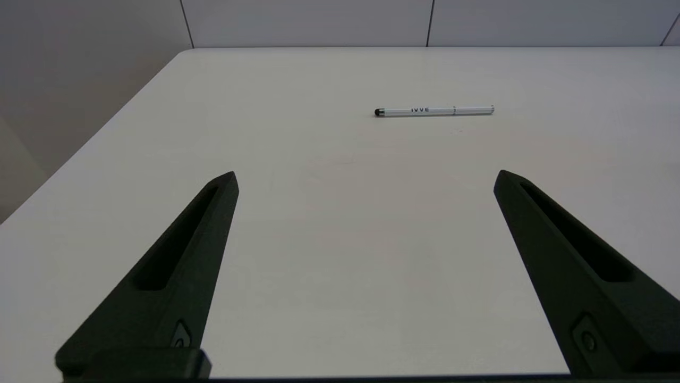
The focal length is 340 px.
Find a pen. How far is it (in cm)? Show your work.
Pixel: (414, 112)
Opposite edges: (374, 113), (494, 109)
Size in the image = sqrt((494 - 374)^2 + (113 - 109)^2) = 120 px
True size: about 14.3 cm
Distance from the camera = focal length * true size / size in the image = 340 * 14.3 / 120 = 40.5 cm
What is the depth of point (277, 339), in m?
0.201
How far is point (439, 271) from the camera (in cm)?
23.7
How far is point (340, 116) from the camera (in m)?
0.404
